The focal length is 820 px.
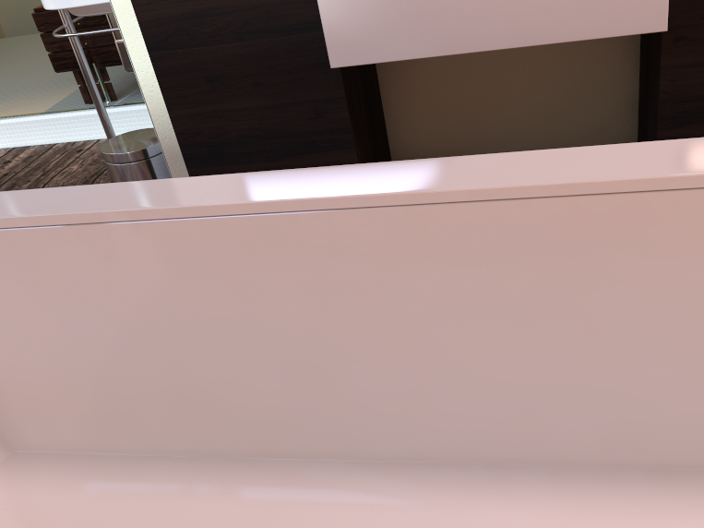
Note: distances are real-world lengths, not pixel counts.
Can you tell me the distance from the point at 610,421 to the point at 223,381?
0.49m

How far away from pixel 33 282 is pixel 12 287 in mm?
36

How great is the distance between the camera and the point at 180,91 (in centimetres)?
182

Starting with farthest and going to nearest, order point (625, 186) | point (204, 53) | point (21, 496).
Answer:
point (204, 53)
point (21, 496)
point (625, 186)

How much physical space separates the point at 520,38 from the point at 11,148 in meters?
2.78

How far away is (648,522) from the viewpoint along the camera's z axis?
91 cm

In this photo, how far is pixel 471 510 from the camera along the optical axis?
3.16 feet

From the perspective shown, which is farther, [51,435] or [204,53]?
[204,53]

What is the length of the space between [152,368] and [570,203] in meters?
0.58

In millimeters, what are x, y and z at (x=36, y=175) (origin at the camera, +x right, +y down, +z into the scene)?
(-1255, -350, 3240)

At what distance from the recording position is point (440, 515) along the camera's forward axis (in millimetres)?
963

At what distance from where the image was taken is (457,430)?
1020 mm

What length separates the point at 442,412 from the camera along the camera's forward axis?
101 cm

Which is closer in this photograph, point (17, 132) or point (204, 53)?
point (204, 53)

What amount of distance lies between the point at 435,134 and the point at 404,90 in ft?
0.47

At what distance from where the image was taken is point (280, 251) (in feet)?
3.08

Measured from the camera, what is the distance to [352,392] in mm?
1031

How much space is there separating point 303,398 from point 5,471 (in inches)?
18.4

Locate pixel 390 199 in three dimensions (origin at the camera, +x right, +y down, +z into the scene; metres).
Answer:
(0.04, -0.07, 0.88)

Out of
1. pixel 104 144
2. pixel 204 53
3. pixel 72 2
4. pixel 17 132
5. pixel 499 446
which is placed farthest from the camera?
pixel 17 132

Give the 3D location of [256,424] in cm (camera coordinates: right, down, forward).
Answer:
(-13, 21, 108)

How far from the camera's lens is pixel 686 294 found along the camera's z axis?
0.87 meters
